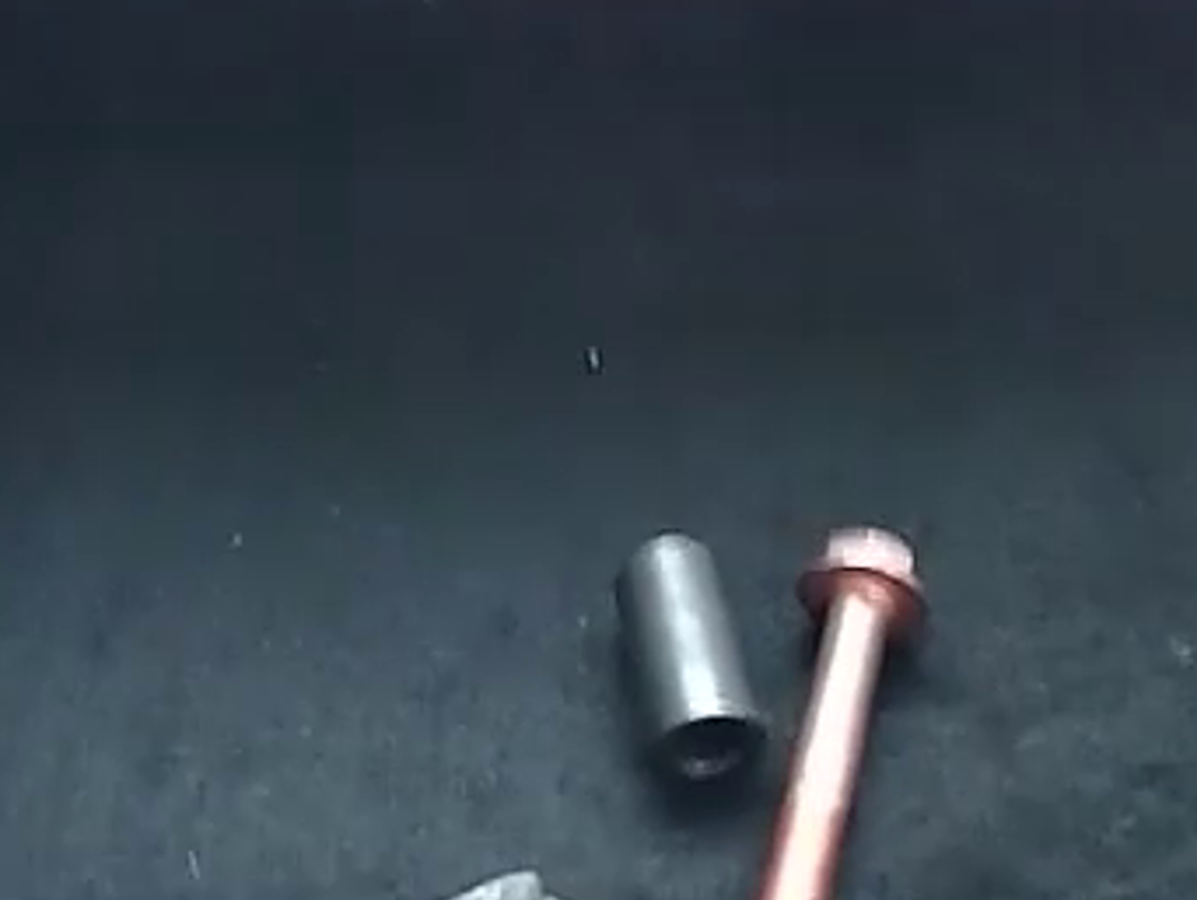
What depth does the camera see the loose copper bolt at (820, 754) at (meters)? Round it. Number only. 0.23
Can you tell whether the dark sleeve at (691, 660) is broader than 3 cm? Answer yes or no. No.
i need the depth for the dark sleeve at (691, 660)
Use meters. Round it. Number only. 0.23
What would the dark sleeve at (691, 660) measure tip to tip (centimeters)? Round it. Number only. 4
